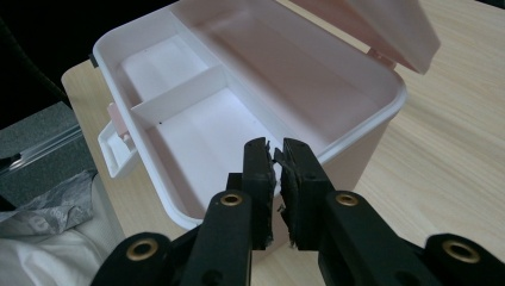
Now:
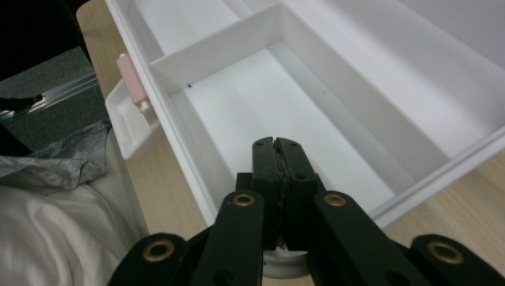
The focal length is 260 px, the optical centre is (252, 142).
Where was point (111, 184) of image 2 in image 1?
[97, 226]
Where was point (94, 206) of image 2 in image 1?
[82, 248]
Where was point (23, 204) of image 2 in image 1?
[15, 252]
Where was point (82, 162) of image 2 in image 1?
[69, 207]
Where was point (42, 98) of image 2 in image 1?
[20, 156]
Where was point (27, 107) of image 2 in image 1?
[5, 168]
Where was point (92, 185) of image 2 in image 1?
[79, 229]
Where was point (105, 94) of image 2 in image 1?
[89, 145]
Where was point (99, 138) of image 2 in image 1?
[84, 186]
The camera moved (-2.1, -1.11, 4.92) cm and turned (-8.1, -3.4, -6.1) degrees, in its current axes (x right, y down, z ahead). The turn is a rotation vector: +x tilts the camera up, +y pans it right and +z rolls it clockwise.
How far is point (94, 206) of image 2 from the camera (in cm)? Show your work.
Match in image 1: (82, 248)
Lens distortion: small
Corrected for the turn = (82, 248) rotated by (8.1, 3.4, 6.1) degrees = (102, 188)
Shift in y = 188 - 206 = -18 px
Pixels from centre = 188 - 142 = 46 px
Depth = (focal length · move down - pixels from centre · move ahead) / shift = (260 · (-1.11) - 46 · 4.92) / (-18) = (-288.6 - 226.32) / (-18) = -514.92 / (-18) = 28.6 cm
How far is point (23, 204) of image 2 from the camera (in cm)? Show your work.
Match in image 1: (15, 252)
Lens distortion: small
Corrected for the turn = (15, 252) rotated by (8.1, 3.4, 6.1) degrees = (43, 184)
Shift in x = 43 - 23 = 20 px
Pixels from centre = 43 - 252 = -209 px
Depth = (focal length · move right - pixels from centre · move ahead) / shift = (260 · (-2.1) - (-209) · 4.92) / 20 = (-546 - (-1028.28)) / 20 = 482.28 / 20 = 24.1 cm
